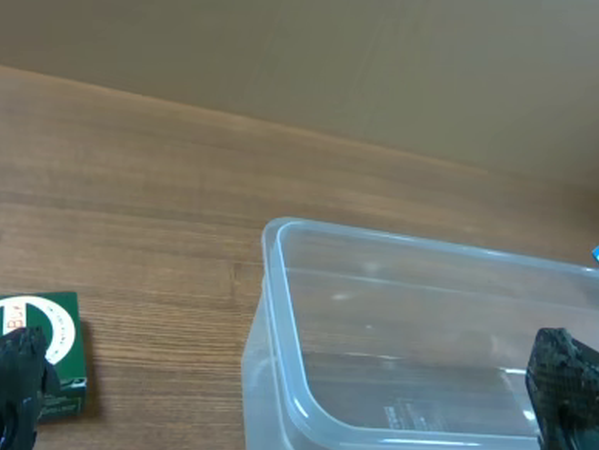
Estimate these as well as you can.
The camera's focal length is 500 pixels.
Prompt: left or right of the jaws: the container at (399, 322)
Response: Right

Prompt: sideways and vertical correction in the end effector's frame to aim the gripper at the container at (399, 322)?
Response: Right 0.073 metres / down 0.165 metres

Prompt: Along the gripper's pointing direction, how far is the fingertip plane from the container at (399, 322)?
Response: About 0.189 metres

